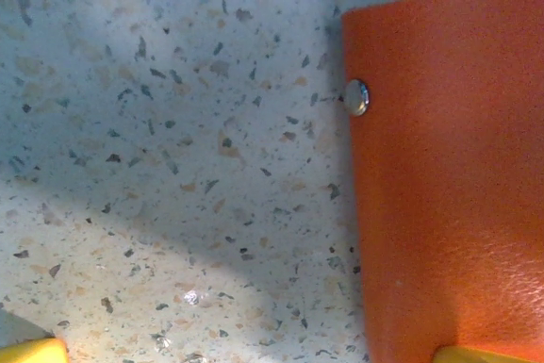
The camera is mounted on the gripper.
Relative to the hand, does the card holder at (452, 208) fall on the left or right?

right

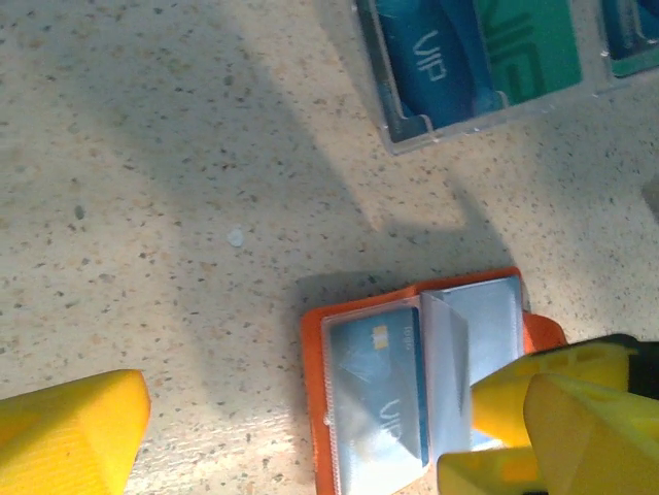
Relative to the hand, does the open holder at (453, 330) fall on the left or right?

right

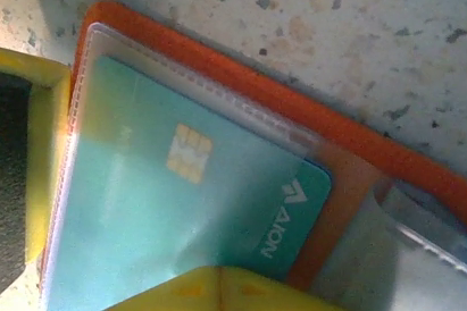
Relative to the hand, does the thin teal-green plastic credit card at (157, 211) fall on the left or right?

left

